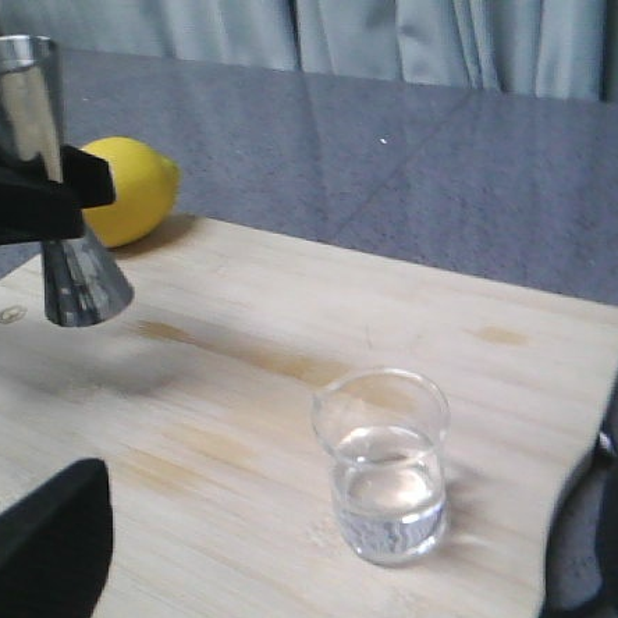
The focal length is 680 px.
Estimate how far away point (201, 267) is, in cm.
43.3
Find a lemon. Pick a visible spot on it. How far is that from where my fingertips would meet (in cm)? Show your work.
Where the fingertips would meet: pixel (371, 504), depth ≈ 11.7 cm
Lemon: pixel (144, 174), depth ≈ 43.2 cm
Ahead = object depth − fingertip depth = 43.2 − 11.7 = 31.5 cm
Right of the fingertips ≈ -14.2 cm
Down from the fingertips ≈ -12.3 cm
Distance = √(ahead² + right² + down²) = √(31.5² + (-14.2)² + (-12.3)²) = 36.7 cm
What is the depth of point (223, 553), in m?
0.27
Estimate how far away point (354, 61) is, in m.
0.73
